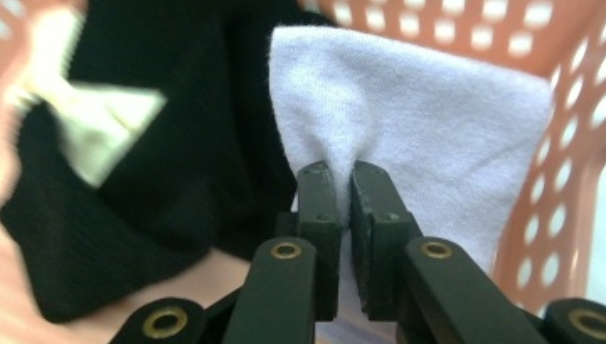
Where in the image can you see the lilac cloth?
(425, 125)

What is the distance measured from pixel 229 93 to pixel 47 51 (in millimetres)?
122

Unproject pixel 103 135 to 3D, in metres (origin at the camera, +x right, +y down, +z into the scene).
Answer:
(-0.086, -0.016, 0.159)

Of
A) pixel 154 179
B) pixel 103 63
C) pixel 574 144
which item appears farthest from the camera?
pixel 103 63

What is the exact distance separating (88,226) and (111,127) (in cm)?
5.1

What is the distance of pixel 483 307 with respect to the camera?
0.184 feet

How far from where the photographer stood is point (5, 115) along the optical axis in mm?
204

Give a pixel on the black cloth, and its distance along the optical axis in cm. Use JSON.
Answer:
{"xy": [164, 182], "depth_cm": 13.5}

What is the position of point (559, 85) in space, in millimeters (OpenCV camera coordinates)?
(82, -28, 115)

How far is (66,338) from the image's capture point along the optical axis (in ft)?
0.510

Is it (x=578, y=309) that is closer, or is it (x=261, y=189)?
(x=578, y=309)

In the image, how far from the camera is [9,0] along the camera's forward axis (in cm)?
19.8

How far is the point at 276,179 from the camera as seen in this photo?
0.458 feet

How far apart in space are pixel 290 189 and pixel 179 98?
5.3 cm

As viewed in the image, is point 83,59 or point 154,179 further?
point 83,59

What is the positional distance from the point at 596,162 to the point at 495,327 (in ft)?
0.249

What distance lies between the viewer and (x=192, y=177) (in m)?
0.134

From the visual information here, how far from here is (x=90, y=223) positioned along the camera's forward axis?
0.422 feet

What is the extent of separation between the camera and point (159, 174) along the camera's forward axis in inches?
5.31
